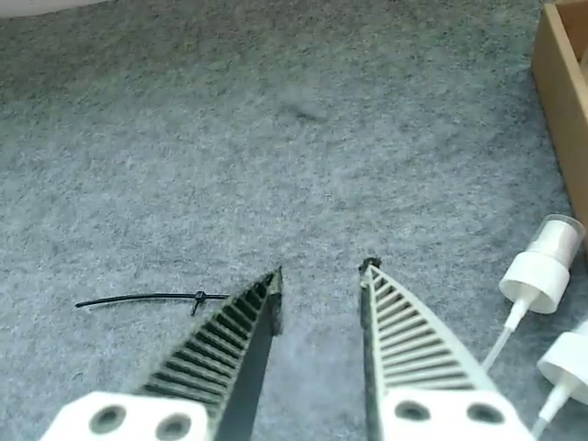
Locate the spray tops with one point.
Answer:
(542,270)

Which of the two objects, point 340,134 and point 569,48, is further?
point 340,134

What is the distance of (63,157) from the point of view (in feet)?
1.020

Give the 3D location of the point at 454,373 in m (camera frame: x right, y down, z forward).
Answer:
(0.033, 0.032, 0.086)

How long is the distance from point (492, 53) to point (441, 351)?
238 millimetres

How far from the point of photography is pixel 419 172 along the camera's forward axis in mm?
232

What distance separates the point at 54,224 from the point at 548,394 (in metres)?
0.293

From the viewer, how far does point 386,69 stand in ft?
0.916

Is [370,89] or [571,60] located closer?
[571,60]

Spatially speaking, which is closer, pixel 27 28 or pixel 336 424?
pixel 336 424

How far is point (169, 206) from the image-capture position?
0.263 meters

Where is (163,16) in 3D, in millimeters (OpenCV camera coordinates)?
(-117, -184, 377)

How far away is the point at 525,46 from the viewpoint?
0.855 feet

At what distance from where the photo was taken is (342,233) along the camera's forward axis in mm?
224

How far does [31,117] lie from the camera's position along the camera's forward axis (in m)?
0.347

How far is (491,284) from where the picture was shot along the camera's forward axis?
7.60 inches

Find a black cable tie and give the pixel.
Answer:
(157, 296)

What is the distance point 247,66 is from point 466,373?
11.08 inches

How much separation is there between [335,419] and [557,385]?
88 mm
